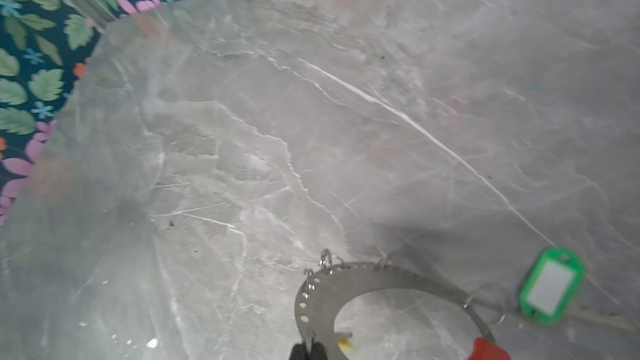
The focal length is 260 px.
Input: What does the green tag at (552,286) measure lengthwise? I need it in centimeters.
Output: About 4.9 centimeters, I think.
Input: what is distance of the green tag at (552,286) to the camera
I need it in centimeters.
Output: Its depth is about 16.7 centimeters.
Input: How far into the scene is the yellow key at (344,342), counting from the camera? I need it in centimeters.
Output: It's 20.2 centimeters away.
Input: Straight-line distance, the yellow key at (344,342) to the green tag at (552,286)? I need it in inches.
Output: Roughly 5.6 inches.
